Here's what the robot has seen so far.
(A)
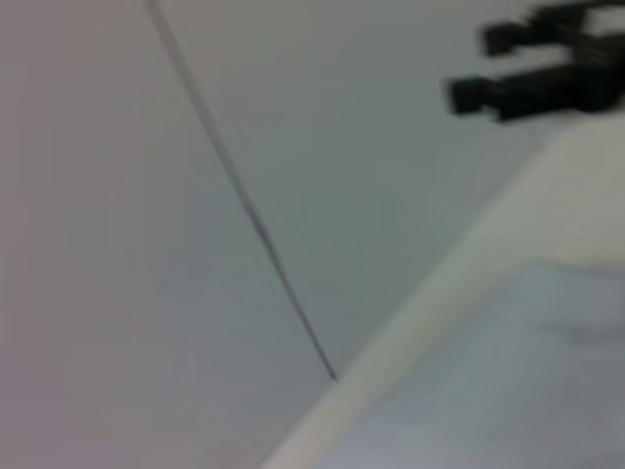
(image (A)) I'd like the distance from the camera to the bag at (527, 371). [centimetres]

42.5cm.

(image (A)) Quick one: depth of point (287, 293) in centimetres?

46.7cm.

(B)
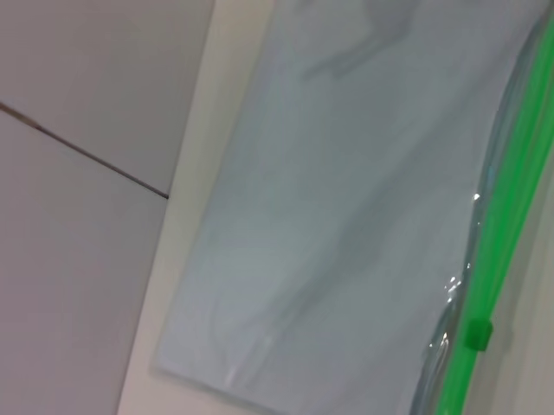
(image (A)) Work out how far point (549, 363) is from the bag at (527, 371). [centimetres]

1.6cm.

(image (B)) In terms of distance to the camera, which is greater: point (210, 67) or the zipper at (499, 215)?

Point (210, 67).

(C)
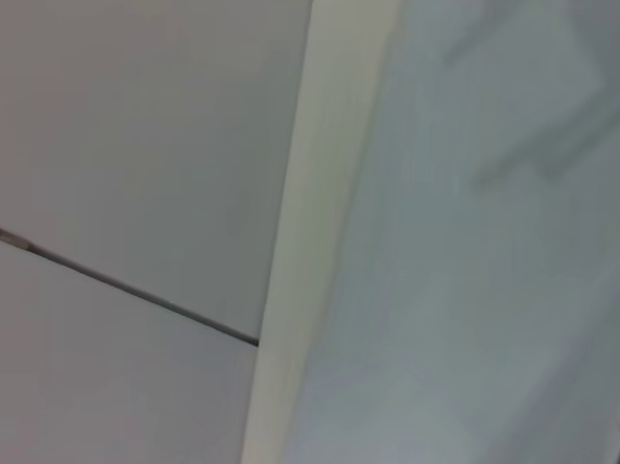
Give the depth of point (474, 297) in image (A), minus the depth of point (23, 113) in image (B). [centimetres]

14.8cm.

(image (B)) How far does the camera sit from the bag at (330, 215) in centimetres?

36.2cm.

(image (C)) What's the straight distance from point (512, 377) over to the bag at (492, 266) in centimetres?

4.8cm.

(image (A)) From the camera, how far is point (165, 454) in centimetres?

41.2cm.

